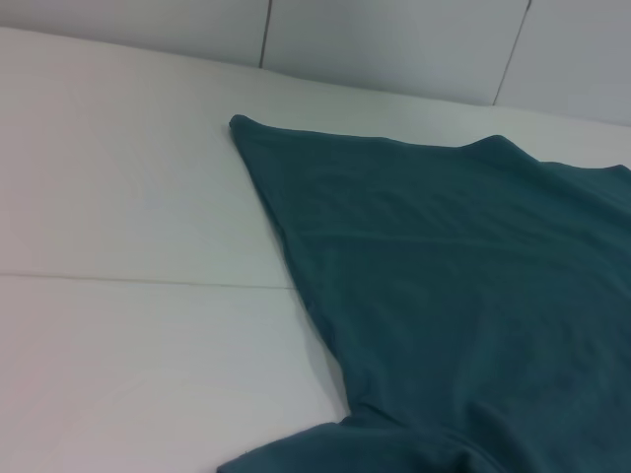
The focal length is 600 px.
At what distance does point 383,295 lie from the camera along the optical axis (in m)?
0.38

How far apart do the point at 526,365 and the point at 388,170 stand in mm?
287

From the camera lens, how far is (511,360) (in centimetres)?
34.6

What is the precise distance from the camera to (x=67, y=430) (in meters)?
0.25

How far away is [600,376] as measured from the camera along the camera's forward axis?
352mm

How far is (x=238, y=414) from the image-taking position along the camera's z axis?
273 mm

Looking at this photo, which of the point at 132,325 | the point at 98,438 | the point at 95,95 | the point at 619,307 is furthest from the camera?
the point at 95,95

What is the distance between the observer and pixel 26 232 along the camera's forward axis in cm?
37.2

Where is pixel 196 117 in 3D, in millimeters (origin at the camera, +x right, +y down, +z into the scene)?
(-119, -130, 635)

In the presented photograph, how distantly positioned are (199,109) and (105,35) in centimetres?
27.2

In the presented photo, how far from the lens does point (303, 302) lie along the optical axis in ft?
1.20

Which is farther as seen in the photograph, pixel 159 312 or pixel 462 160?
pixel 462 160

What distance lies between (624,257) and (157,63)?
0.60m

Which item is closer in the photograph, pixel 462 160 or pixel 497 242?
pixel 497 242

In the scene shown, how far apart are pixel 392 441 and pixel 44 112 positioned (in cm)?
44.8

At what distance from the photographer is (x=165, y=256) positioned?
1.245ft

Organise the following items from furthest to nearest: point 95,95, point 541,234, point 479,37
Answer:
point 479,37 → point 95,95 → point 541,234

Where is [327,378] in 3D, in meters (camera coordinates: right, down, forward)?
(0.009, 0.071, 0.307)

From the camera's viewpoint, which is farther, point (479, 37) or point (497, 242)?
point (479, 37)

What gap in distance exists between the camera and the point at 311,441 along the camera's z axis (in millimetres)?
264

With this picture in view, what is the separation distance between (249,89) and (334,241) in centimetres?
40.6

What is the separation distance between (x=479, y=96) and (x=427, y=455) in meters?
0.82

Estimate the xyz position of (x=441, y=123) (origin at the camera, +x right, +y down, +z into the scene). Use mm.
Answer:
(180, -161, 825)
